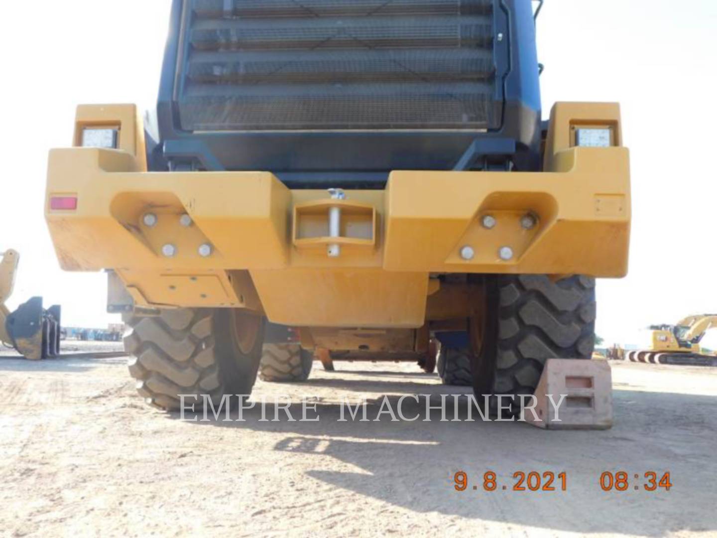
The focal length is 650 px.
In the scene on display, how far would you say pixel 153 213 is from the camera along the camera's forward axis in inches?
122

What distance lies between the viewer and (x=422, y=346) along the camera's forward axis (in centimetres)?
609

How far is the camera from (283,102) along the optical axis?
11.0ft

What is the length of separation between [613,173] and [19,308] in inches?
658

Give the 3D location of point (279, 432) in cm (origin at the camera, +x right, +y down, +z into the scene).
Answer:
(-49, 101, 398)

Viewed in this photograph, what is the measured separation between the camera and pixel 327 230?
3.01m

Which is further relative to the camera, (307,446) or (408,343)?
(408,343)

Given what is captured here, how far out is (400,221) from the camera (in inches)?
110

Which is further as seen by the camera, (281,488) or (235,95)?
(235,95)

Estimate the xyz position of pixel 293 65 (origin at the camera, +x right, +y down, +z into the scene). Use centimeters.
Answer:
(-34, -106, 338)

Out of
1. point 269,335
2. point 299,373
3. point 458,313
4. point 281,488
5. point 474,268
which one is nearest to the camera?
point 281,488

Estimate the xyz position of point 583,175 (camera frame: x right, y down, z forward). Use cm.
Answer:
(98, -41, 282)

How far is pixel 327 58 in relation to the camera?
3361 millimetres

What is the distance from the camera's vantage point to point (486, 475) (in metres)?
2.79

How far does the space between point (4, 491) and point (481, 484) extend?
185 centimetres

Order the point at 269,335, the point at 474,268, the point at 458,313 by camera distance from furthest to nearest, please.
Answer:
the point at 269,335
the point at 458,313
the point at 474,268

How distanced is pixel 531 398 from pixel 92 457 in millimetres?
2775

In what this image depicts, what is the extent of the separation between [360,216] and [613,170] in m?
1.14

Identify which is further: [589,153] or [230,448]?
[230,448]

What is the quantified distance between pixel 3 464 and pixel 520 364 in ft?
9.96

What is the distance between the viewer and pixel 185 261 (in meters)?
3.12

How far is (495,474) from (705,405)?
198 inches

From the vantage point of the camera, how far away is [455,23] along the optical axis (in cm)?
333
